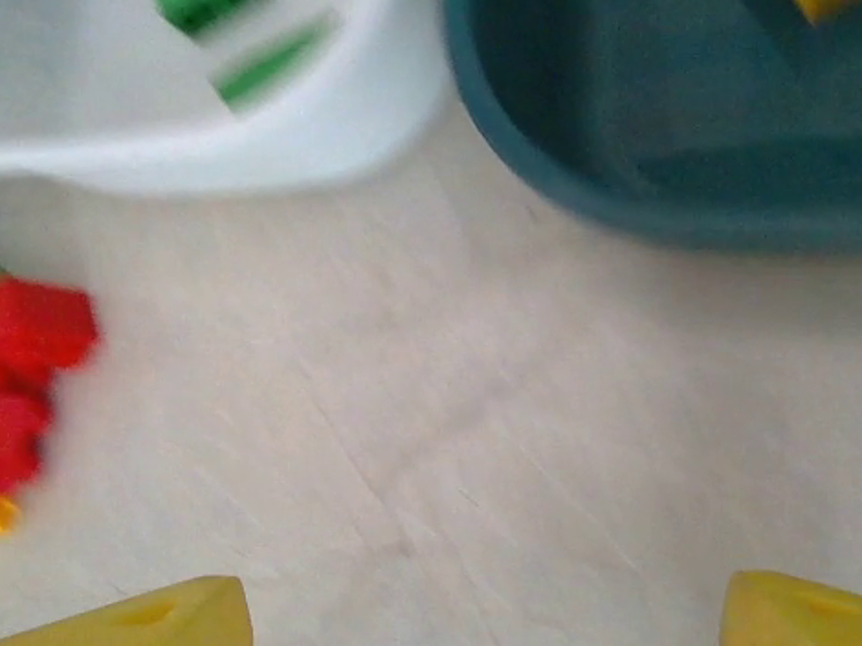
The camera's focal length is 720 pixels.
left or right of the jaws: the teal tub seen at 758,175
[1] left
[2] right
2

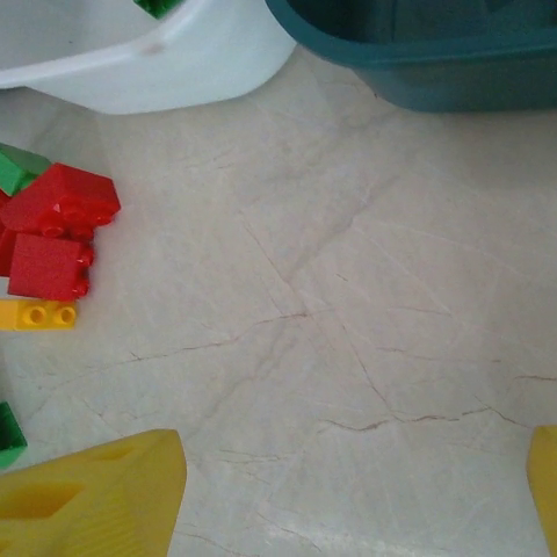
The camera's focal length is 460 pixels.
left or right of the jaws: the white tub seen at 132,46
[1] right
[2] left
2

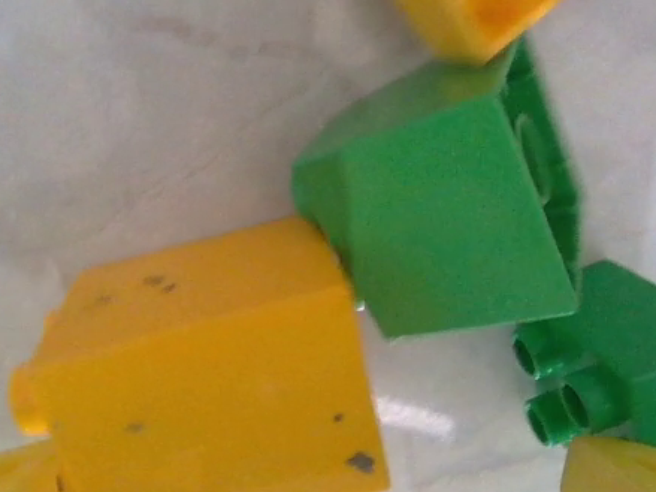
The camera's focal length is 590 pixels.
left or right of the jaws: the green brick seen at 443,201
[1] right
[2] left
1

